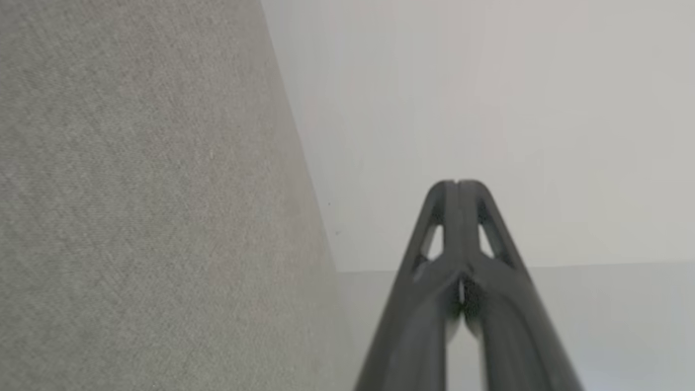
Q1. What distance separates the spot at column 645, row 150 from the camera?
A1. Relative to the camera, the spot at column 645, row 150 sits at a depth of 59.0 cm.

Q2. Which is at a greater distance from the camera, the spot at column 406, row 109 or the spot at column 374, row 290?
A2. Between the spot at column 406, row 109 and the spot at column 374, row 290, the one lying at greater depth is the spot at column 374, row 290.

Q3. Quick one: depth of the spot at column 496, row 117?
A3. The distance between the lens and the spot at column 496, row 117 is 62.7 cm.

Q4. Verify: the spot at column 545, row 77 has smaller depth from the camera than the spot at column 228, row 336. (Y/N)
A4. N

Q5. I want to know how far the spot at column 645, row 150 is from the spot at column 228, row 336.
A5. The spot at column 645, row 150 and the spot at column 228, row 336 are 54.9 cm apart.

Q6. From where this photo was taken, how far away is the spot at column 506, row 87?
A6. Along the camera's viewing axis, the spot at column 506, row 87 is 59.0 cm out.

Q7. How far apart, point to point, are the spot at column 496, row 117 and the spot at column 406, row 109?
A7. The segment joining the spot at column 496, row 117 and the spot at column 406, row 109 has a length of 12.3 cm.

